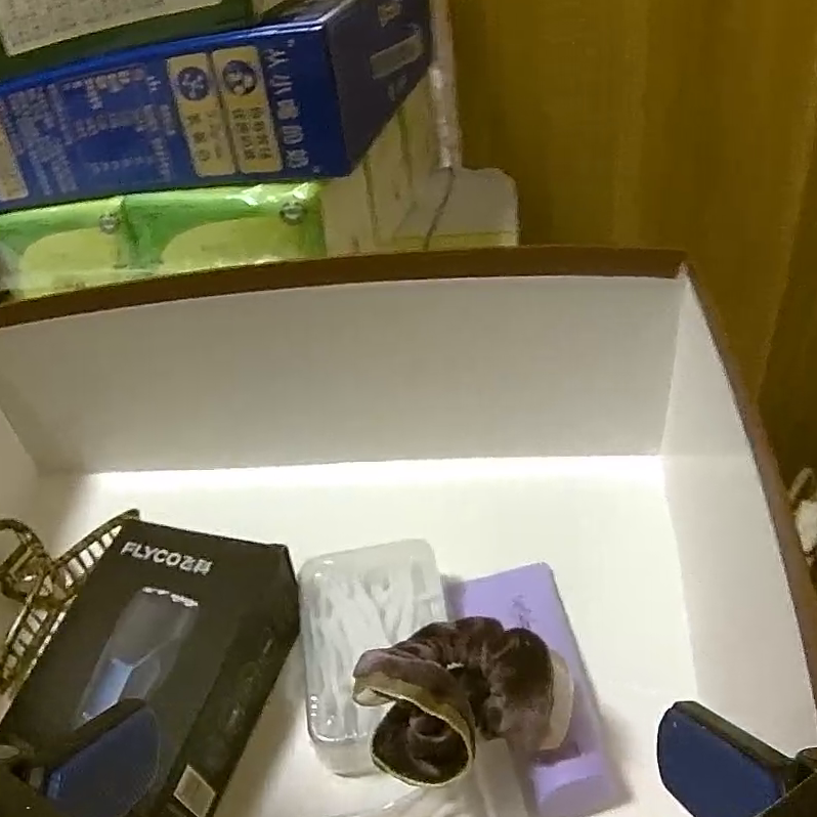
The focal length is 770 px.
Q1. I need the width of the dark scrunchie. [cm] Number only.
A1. 5.6

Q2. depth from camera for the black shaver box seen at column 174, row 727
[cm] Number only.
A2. 24.7

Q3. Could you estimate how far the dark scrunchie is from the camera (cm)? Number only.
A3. 21.3

